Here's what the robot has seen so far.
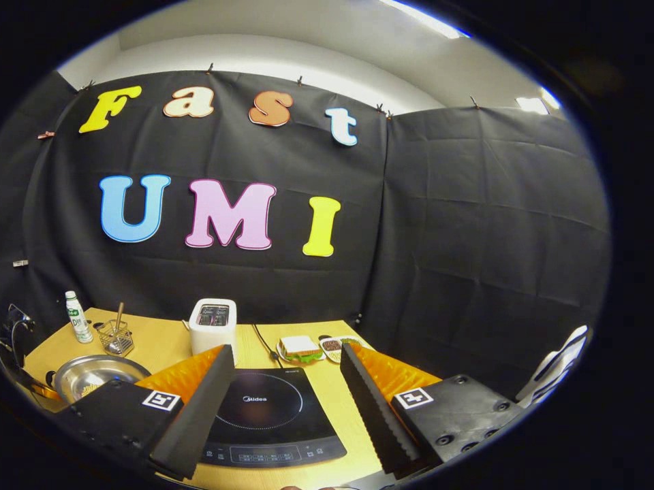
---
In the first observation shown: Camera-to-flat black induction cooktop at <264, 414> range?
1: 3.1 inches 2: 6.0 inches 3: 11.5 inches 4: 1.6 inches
3

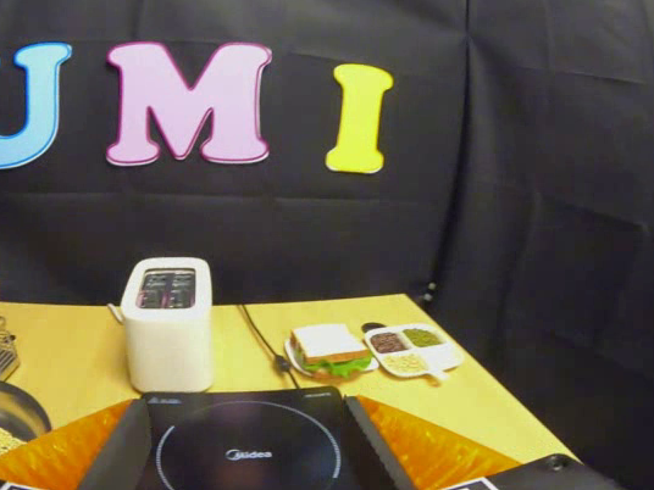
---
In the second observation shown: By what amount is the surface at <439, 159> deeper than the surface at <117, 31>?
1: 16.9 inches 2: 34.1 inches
1

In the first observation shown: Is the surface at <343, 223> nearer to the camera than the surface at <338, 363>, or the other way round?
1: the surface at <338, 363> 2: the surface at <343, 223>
1

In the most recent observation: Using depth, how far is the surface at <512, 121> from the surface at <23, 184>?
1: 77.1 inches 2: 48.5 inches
2

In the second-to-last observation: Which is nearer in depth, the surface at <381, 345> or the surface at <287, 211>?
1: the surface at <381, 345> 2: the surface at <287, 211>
2

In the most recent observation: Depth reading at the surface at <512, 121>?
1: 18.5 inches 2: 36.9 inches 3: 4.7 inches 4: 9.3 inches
2

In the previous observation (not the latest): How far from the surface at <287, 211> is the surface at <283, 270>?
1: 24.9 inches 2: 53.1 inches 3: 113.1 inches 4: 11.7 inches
4

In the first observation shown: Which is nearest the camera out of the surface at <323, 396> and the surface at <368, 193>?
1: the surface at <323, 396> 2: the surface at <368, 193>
1

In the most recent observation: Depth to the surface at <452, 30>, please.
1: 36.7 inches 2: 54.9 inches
1

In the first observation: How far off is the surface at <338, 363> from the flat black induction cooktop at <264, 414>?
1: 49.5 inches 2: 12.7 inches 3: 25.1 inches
2

